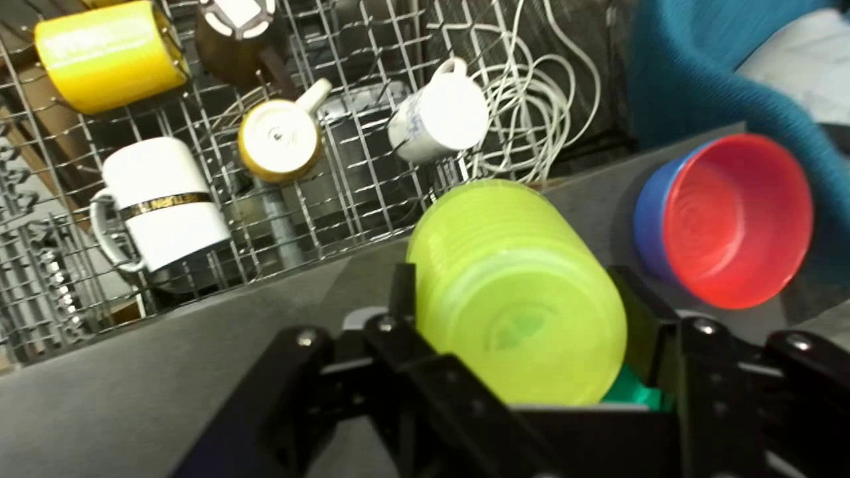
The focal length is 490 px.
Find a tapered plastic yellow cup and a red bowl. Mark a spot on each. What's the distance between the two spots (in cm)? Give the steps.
Tapered plastic yellow cup: pixel (518, 293), depth ≈ 13.6 cm
Red bowl: pixel (744, 219), depth ≈ 38.3 cm
Difference in the image plane ≈ 22.6 cm
Depth difference = 38.3 − 13.6 = 24.7 cm
Straight-line distance = √(difference in the image plane² + depth difference²) = √(22.6² + 24.7²) = 33.5 cm
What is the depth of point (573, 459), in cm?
8.2
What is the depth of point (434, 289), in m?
0.14
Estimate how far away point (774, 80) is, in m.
0.90
